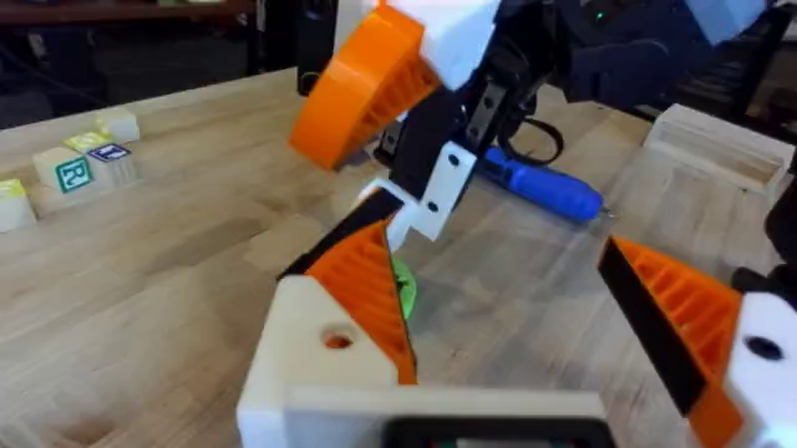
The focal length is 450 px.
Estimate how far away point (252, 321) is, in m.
0.35
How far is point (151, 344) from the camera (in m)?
0.32
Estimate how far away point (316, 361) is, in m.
0.09
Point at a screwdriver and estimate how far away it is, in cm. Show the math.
Pixel: (549, 188)
Edge pixels: (539, 206), (554, 170)
Size in the image = √((554 − 539)² + (206 − 170)²) = 39 px
Actual size ≈ 4.4 cm
Depth = focal length × actual size / size in the image = 450 × 4.4 / 39 = 50.8 cm
